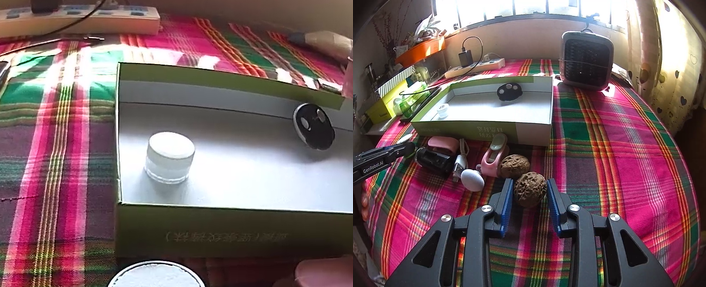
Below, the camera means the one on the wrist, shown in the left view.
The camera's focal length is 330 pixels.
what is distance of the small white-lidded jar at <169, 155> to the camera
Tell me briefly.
17.6 centimeters from the camera.

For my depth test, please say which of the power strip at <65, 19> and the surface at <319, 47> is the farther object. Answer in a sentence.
The surface at <319, 47>, it's more distant.

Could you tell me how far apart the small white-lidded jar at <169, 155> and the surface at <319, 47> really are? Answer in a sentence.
I'd say 46.9 centimeters.

